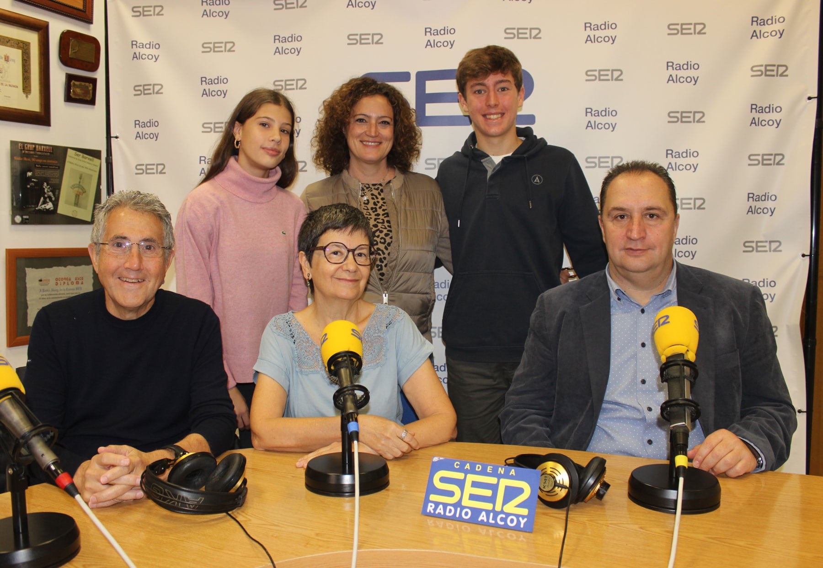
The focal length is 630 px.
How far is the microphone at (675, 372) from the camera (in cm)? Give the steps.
Edge pixels: (673, 306), (675, 456)
Real size parallel to the image plane ≈ 33.7 cm
Size in pixels = √((675 - 673)² + (456 - 306)²) = 150 px
Distance = focal length · real size / size in pixels = 630 · 33.7 / 150 = 141.5 cm
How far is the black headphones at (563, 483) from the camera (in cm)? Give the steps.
Edge pixels: (505, 464), (605, 461)
Real size parallel to the image plane ≈ 24.3 cm
Size in pixels = √((605 - 505)² + (464 - 461)²) = 100 px
Distance = focal length · real size / size in pixels = 630 · 24.3 / 100 = 153.1 cm
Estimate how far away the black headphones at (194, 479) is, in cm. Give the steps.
Edge pixels: (140, 483), (246, 483)
Real size parallel to the image plane ≈ 26.4 cm
Size in pixels = 246 - 140 = 106 px
Distance = focal length · real size / size in pixels = 630 · 26.4 / 106 = 156.9 cm
